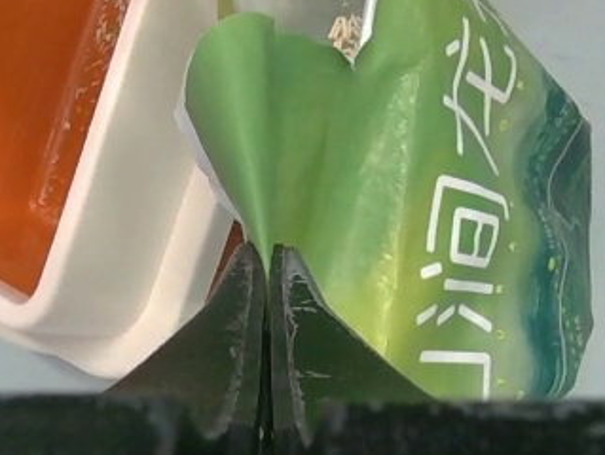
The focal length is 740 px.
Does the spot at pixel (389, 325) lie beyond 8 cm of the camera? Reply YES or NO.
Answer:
YES
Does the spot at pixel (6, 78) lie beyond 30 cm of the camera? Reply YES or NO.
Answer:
YES
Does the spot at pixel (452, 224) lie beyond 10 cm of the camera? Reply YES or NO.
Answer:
YES
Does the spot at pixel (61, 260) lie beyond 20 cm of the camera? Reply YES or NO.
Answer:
YES
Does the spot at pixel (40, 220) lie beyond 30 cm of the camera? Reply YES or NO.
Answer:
YES
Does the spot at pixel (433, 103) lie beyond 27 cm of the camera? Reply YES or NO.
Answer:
NO
